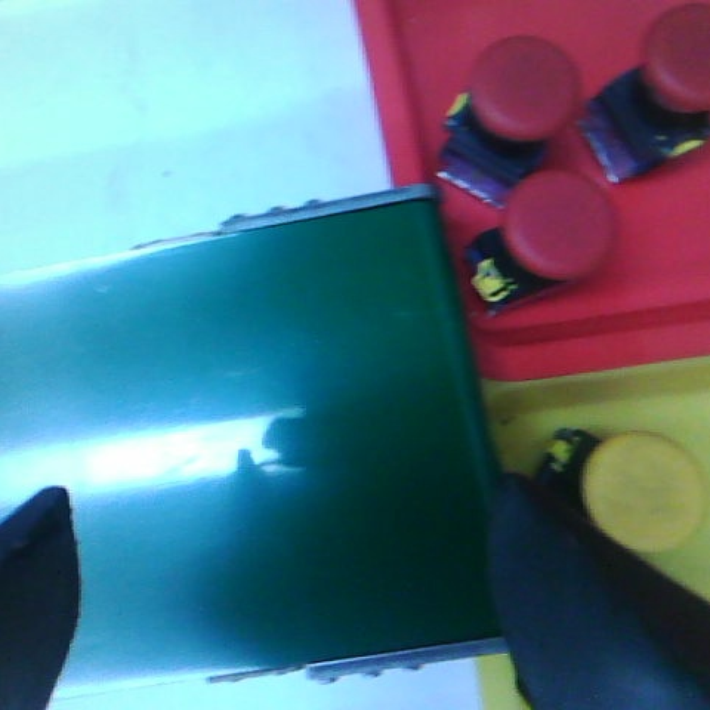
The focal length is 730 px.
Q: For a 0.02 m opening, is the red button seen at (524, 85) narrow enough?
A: no
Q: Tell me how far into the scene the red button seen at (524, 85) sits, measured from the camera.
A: The red button seen at (524, 85) sits about 0.252 m away.
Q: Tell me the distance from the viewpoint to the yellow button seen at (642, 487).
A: Estimated at 0.231 m.
